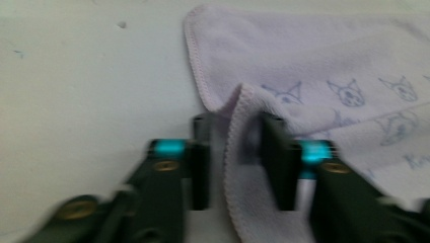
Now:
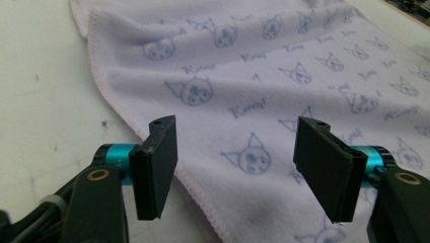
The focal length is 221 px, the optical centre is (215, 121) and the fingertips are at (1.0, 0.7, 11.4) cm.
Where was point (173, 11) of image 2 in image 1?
[315, 69]
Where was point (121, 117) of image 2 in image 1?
out of view
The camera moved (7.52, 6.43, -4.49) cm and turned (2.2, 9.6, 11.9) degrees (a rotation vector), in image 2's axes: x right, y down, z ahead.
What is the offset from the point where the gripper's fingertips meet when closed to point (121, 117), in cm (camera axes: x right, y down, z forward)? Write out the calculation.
In image 1: out of view, so can't triangulate
Depth by eye ≈ 13.6 cm
Right of the camera = (x − centre x) × depth ÷ focal length = (121 − 215) × 13.6 ÷ 221 = -5.8 cm
Down from the camera = (y − centre y) × depth ÷ focal length = (117 − 121) × 13.6 ÷ 221 = -0.2 cm
From the fingertips = (right, down, depth) − fingertips = (-5.8, -0.2, 13.6) − (1.0, 0.7, 11.4) = (-6.8, -0.9, 2.2) cm
Between the fingers? no
